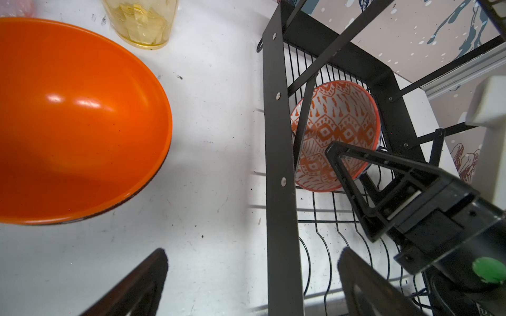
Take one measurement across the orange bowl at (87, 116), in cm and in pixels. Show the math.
Physical span ≈ 11.1 cm
Edge pixels: (86, 30), (86, 217)
Apparent span = 217 − 30 = 187 px
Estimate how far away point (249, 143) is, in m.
0.238
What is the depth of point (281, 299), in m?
0.145
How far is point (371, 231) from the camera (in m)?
0.142
